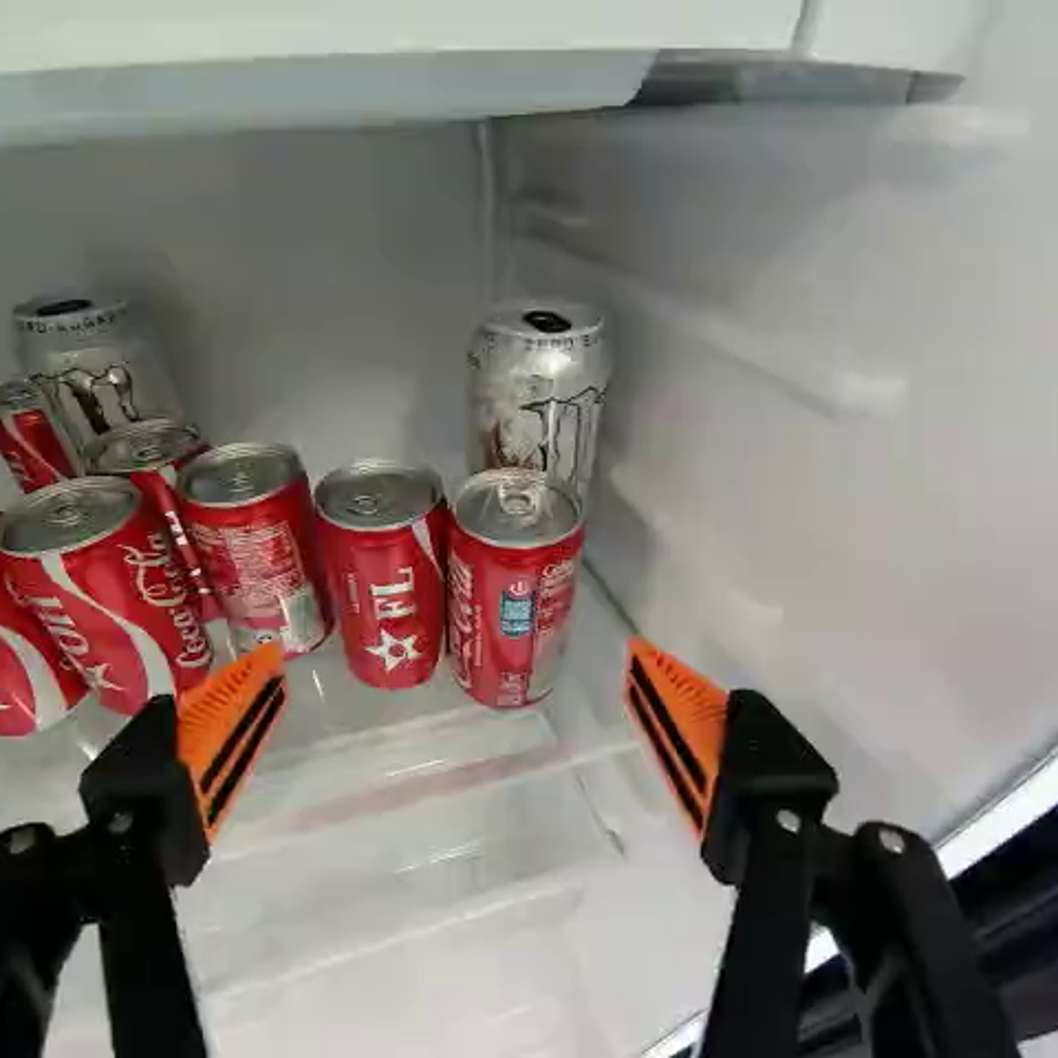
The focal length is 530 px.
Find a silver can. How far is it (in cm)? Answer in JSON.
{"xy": [538, 402], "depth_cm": 22.5}
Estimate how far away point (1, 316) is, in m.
0.308
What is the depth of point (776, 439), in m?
0.177
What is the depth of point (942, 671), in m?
0.141
